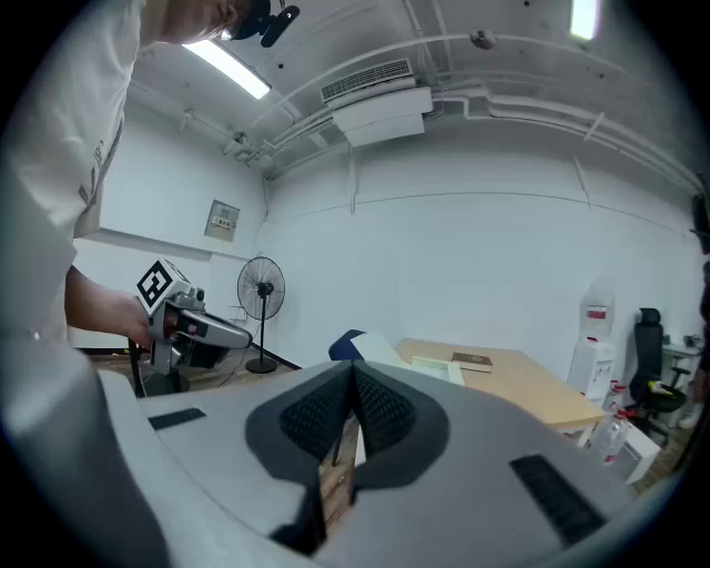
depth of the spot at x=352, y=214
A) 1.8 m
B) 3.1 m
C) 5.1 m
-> A) 1.8 m
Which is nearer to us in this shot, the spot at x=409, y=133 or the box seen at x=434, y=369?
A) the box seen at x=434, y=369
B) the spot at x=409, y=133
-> A) the box seen at x=434, y=369
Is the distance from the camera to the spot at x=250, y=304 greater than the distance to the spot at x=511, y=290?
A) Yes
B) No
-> A) Yes
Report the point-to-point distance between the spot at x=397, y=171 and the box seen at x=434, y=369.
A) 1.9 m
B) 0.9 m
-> A) 1.9 m
